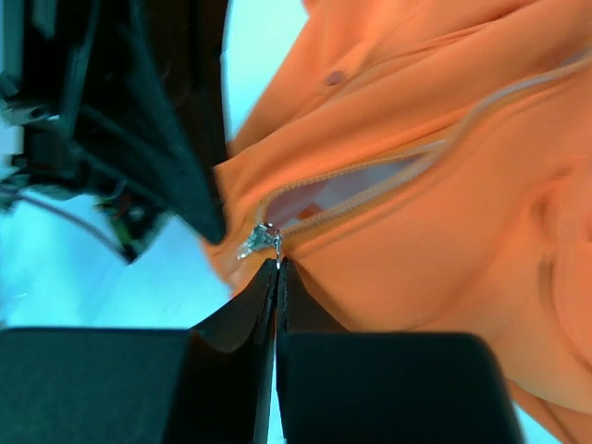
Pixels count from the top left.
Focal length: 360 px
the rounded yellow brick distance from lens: Can't see any rounded yellow brick.
